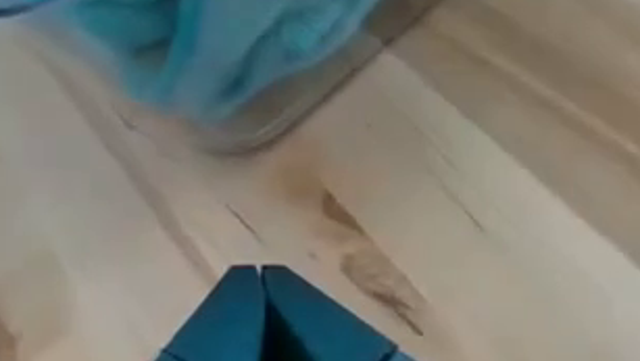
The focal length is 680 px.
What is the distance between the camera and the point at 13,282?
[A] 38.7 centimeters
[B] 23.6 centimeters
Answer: B
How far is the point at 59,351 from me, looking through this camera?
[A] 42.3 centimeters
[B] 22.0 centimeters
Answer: B
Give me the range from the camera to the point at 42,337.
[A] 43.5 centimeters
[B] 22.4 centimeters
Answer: B
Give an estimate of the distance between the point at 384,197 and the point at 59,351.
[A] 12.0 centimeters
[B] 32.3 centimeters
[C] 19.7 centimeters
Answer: A
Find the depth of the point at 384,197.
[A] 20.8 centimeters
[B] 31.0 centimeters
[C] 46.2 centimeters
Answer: A
